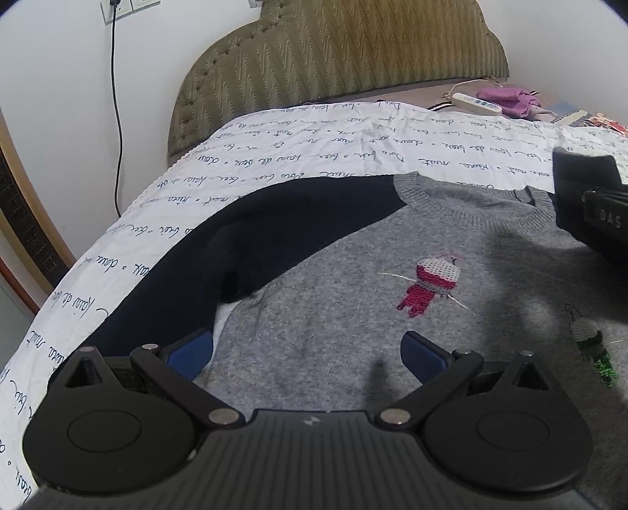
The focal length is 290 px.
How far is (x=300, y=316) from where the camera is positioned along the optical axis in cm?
20.5

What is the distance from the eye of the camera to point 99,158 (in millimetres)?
645

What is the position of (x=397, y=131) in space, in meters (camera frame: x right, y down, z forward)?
(0.154, -0.233, 0.465)

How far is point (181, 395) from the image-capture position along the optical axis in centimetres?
6.7

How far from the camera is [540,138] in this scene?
1.380 ft

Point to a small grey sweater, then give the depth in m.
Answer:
(353, 314), 0.201 m

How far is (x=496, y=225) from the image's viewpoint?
251mm

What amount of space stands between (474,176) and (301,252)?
26.4 cm

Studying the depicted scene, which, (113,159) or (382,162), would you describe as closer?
(382,162)

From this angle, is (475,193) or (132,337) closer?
(132,337)

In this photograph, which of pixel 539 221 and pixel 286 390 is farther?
pixel 539 221

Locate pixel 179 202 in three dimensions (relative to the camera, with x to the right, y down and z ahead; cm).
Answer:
(-18.1, -8.5, 37.3)

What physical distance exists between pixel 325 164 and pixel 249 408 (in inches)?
13.27

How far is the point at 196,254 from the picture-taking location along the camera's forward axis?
0.24 m

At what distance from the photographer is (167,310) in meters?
0.21

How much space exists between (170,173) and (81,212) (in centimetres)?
49.0

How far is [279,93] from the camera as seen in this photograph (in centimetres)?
81.3

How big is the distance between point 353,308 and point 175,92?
824 millimetres
